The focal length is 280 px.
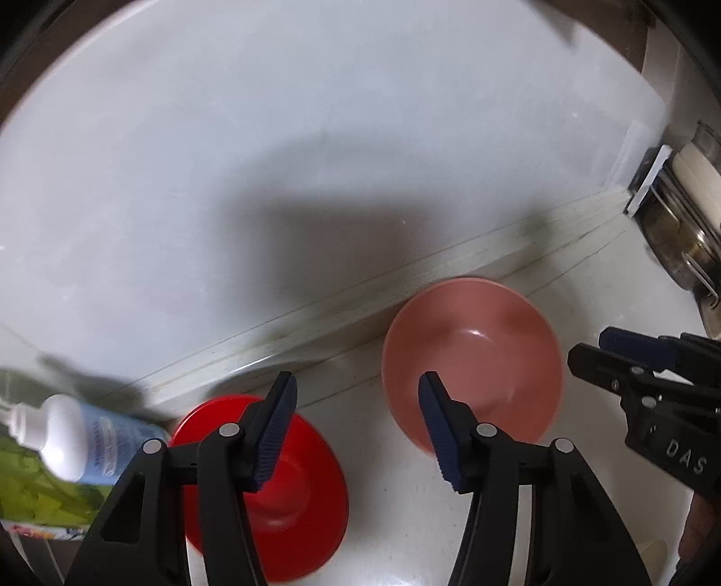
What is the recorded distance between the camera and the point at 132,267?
9.2cm

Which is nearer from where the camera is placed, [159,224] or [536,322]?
[159,224]

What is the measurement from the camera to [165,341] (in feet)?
0.464

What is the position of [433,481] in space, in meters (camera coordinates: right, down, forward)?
(0.057, 0.130, 0.170)

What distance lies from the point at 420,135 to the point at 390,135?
15 mm

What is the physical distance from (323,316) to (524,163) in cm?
17.5

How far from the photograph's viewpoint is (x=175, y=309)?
126 mm

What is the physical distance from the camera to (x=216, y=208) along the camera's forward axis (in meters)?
0.094

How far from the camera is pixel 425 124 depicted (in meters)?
0.098

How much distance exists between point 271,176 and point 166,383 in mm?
177

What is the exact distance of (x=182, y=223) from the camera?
91 mm

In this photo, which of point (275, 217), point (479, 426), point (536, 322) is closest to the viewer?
point (479, 426)

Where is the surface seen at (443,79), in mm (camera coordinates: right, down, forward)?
(35, -92, 80)

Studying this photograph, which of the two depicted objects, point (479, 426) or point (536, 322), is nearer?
point (479, 426)

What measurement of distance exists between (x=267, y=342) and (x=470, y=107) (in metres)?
0.186

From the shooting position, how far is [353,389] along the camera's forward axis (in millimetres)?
210

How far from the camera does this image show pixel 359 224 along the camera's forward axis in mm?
137
